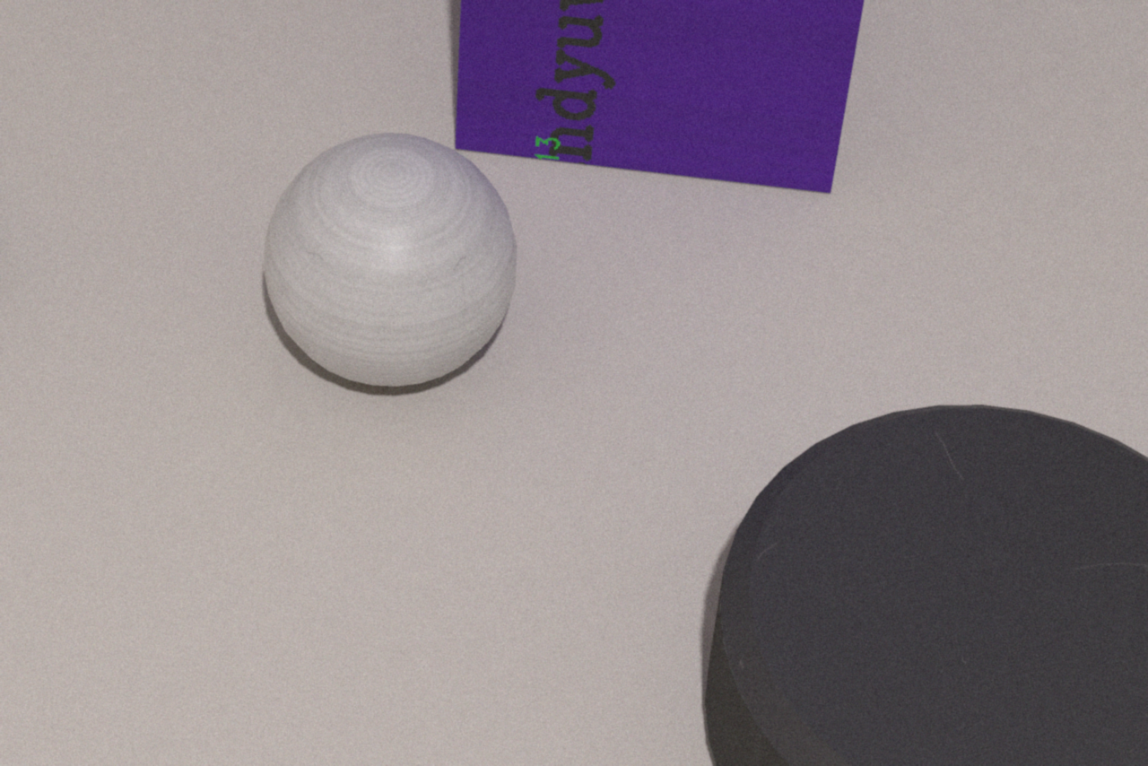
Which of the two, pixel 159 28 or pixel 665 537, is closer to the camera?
pixel 665 537

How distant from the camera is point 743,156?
57.4 cm

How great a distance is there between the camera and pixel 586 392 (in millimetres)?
546

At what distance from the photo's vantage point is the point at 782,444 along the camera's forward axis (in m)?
0.542

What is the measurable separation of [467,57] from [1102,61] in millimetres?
128

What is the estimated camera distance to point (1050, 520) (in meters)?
0.490

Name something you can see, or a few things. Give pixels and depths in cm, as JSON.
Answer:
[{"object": "ball", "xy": [390, 259], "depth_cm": 51.3}]

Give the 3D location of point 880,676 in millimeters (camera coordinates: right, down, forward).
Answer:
(45, 44, 469)

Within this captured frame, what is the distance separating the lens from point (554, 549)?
52.5 cm

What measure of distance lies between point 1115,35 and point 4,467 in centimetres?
23.1

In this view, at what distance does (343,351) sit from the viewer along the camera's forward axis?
52.2 centimetres

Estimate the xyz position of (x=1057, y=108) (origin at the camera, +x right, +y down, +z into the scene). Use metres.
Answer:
(0.091, -0.052, 0.597)

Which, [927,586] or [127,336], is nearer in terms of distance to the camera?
[927,586]

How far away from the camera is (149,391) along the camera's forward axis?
1.775 ft

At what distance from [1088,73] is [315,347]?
0.170 meters

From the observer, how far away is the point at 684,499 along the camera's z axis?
53.3 cm

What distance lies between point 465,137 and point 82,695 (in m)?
0.135

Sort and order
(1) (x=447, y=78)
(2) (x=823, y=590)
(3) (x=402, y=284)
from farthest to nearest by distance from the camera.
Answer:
(1) (x=447, y=78)
(3) (x=402, y=284)
(2) (x=823, y=590)
